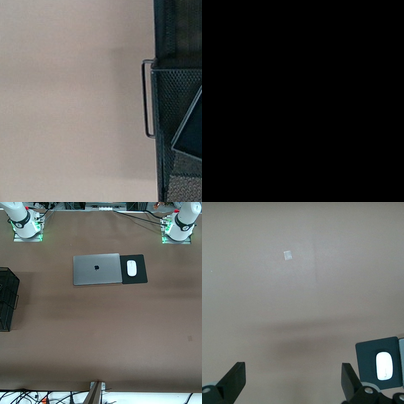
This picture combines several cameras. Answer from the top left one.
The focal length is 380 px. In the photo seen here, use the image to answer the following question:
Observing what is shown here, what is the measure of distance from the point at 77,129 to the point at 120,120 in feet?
0.235

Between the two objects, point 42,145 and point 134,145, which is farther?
point 42,145

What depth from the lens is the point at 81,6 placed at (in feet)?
1.669

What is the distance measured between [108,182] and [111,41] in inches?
9.48

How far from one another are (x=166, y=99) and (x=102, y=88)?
0.585 feet

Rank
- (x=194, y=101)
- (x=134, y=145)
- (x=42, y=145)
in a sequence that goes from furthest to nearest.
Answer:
(x=42, y=145) → (x=134, y=145) → (x=194, y=101)

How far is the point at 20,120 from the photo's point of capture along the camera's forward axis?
621mm

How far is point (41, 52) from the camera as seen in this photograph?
0.557 m

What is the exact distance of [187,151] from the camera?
41.2cm

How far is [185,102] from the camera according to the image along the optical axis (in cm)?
39.0

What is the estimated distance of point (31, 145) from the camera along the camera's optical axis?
0.639m

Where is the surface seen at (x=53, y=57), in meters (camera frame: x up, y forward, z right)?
(0.062, 0.555, -0.067)

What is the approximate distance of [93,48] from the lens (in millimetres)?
531

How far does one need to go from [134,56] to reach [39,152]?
236mm

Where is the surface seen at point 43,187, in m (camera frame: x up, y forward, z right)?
(-0.147, 0.673, -0.096)

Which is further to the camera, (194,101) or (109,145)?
(109,145)

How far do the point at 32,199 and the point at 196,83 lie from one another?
1.393ft

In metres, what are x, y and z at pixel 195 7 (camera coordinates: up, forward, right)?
(0.117, 0.466, 0.118)

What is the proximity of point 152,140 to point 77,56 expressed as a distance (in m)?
0.166

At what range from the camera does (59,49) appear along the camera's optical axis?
545 millimetres

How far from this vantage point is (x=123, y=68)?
533mm

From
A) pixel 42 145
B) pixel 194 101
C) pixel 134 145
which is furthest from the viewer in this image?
pixel 42 145
